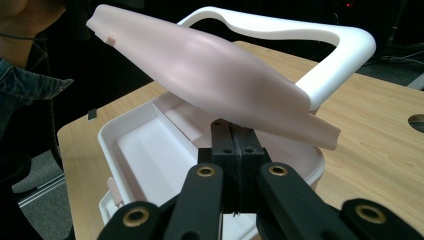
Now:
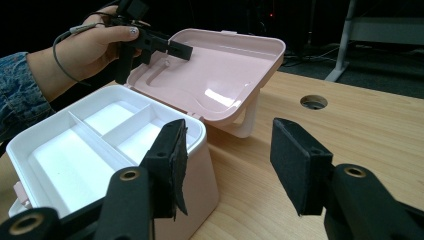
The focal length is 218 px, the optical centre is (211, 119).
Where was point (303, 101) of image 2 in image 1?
[411, 120]
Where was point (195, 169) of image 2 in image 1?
hidden
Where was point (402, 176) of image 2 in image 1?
out of view
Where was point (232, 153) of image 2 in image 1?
hidden
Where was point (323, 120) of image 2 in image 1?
out of view
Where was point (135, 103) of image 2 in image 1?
hidden
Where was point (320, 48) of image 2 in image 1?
[405, 47]
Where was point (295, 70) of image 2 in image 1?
[368, 71]
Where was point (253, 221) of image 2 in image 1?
out of view
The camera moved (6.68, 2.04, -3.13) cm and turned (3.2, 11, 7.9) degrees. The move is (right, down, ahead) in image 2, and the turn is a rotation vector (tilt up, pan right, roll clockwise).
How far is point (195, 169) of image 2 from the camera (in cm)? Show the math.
In image 1: hidden, so can't triangulate
Estimated depth ≈ 22.4 cm
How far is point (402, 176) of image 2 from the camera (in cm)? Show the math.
In image 1: out of view, so can't triangulate
Estimated depth ≈ 28.4 cm
